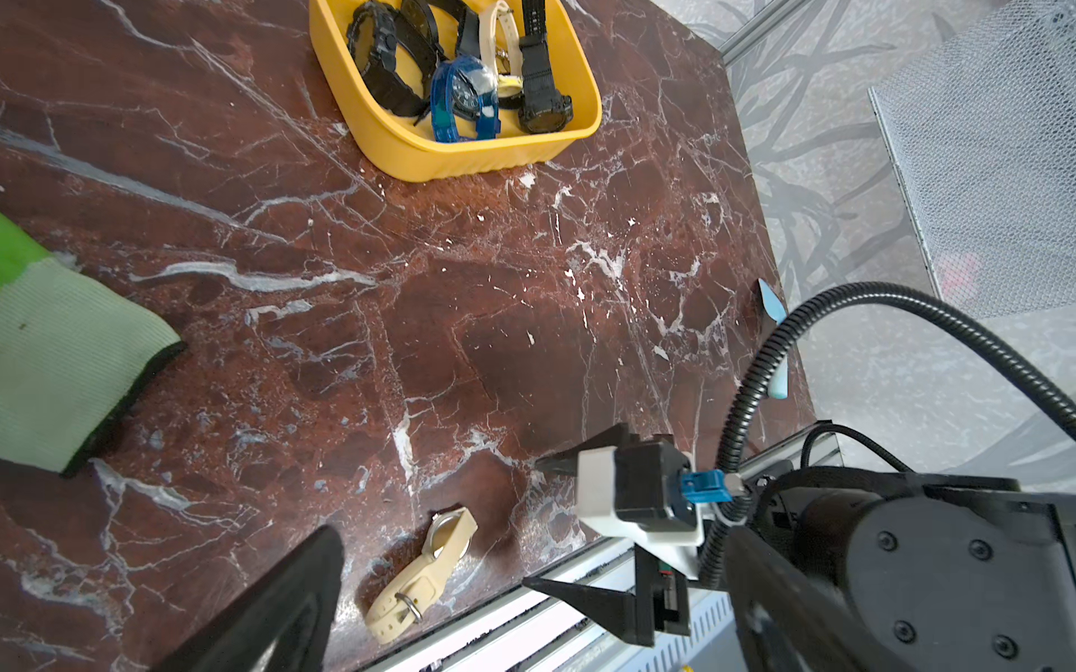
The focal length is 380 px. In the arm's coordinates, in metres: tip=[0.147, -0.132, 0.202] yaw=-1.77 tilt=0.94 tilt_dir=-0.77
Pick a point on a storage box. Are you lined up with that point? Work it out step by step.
Storage box: at (441, 163)
Going straight down, the gripper lands at: (360, 487)
Gap right in the image ≈ 0.022 m
Gap up in the image ≈ 0.218 m
Image right, in the arm's axes = (cos(yaw), sin(yaw)) = (cos(-1.77), sin(-1.77)) = (-0.198, -0.980)
Image up, in the arm's axes = (-sin(yaw), cos(yaw)) = (0.980, -0.198)
Move = gap right * image right + gap up * image up = 0.022 * (-0.198, -0.980) + 0.218 * (0.980, -0.198) = (0.209, -0.065) m
New position = tip + move = (0.147, -0.132) + (0.209, -0.065) = (0.356, -0.197) m
Distance to move = sqrt(0.209^2 + (-0.065)^2) = 0.219 m
Lined up (within 0.02 m)? 0.219 >= 0.02, so no
